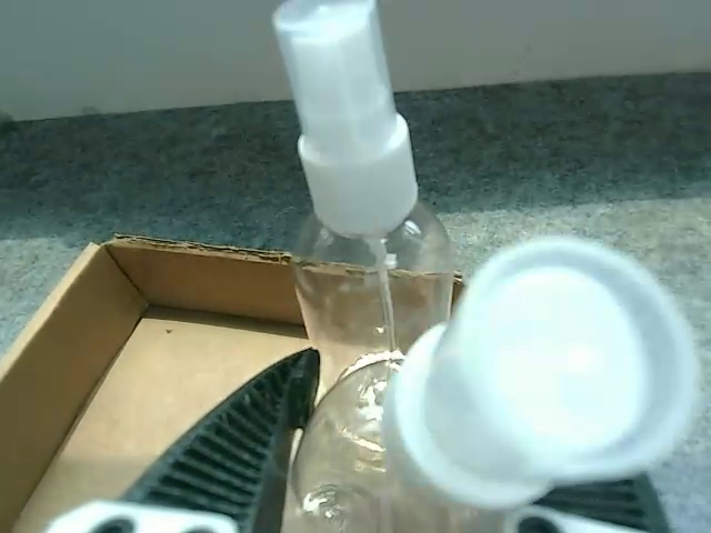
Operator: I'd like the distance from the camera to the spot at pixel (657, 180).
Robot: Roughly 253 millimetres.
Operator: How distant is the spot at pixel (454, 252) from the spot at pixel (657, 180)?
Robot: Roughly 112 millimetres.
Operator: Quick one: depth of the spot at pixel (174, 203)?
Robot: Roughly 274 millimetres.
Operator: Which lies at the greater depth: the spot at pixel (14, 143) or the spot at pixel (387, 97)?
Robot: The spot at pixel (14, 143).
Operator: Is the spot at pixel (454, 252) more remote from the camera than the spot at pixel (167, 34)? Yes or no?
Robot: No.
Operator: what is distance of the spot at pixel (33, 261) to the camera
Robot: Roughly 255 millimetres.
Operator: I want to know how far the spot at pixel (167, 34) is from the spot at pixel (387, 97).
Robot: Roughly 261 millimetres.
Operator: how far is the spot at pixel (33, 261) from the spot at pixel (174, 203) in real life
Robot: Roughly 74 millimetres.
